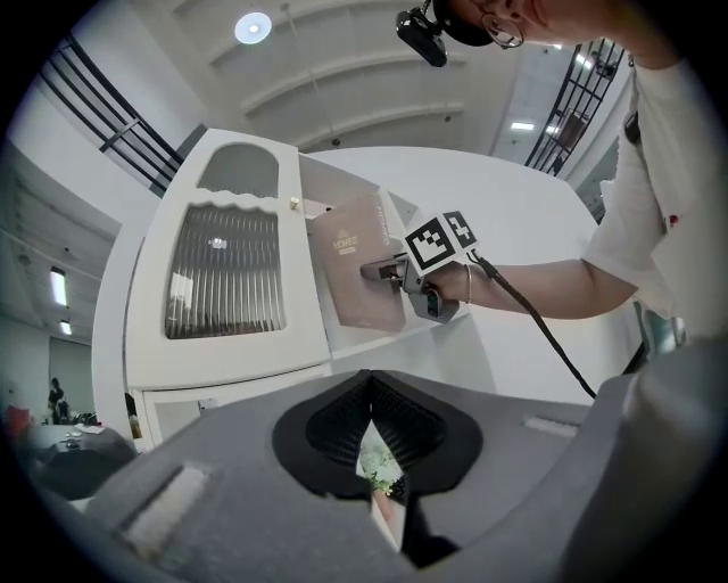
Prompt: Check whether the camera can see a book.
Response: Yep

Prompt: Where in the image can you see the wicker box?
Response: Not in frame

Prompt: What distance separates the spot at pixel [441, 300] from the spot at pixel [255, 163] in cm?
Response: 53.8

